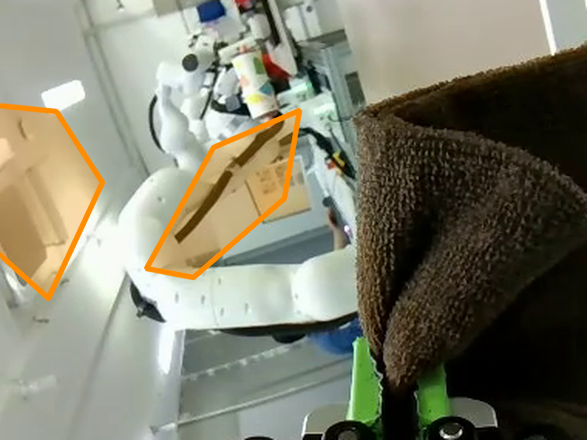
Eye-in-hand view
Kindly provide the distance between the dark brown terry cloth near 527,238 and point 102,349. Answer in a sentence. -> As the crow flies, the dark brown terry cloth near 527,238 to point 102,349 is 3.67 m.
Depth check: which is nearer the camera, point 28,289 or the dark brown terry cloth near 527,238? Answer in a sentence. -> Of point 28,289 and the dark brown terry cloth near 527,238, the shallower in depth is the dark brown terry cloth near 527,238.
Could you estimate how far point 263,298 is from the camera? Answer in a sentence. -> The z-distance from the camera to point 263,298 is 0.94 m.
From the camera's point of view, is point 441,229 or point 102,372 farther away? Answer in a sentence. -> When point 102,372 and point 441,229 are compared by camera distance, the farther is point 102,372.
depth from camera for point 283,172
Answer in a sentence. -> The camera's distance to point 283,172 comes out to 3.29 m.
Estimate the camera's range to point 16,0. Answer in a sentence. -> From where the picture was taken, point 16,0 is about 3.61 m away.
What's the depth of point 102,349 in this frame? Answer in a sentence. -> By my estimate, point 102,349 is 3.45 m from the camera.
